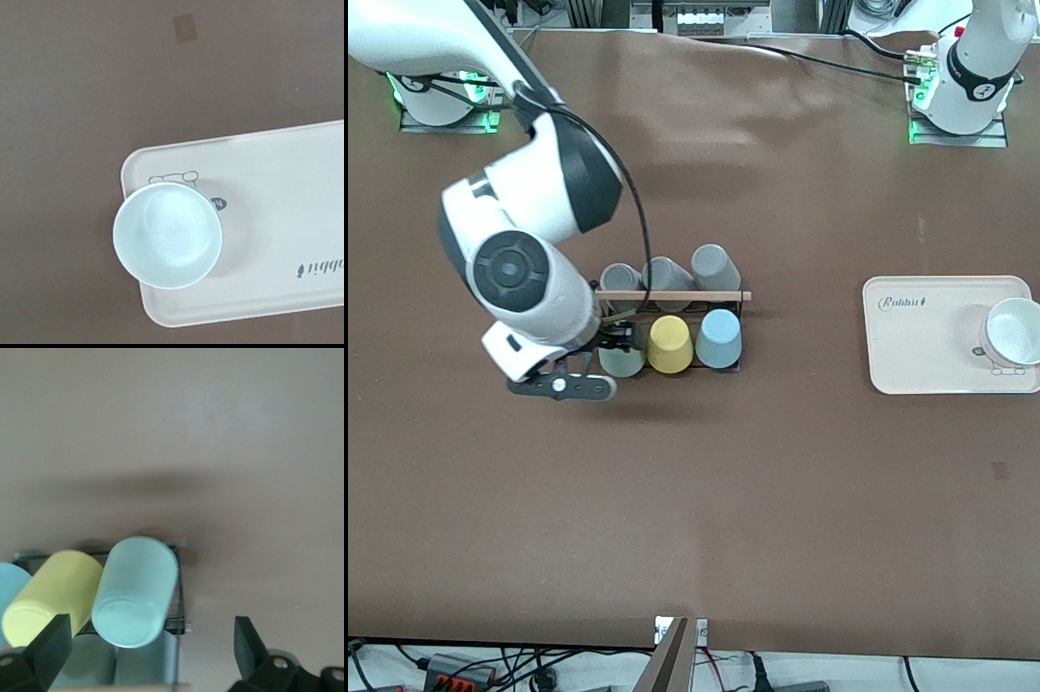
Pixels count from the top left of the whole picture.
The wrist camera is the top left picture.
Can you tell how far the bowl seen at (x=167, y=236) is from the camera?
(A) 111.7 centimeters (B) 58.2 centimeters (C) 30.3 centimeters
B

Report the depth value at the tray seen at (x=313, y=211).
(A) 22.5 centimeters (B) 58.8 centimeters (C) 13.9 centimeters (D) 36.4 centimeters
B

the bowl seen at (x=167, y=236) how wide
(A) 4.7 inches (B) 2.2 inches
A

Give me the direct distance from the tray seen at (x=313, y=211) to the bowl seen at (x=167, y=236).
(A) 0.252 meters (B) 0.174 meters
B

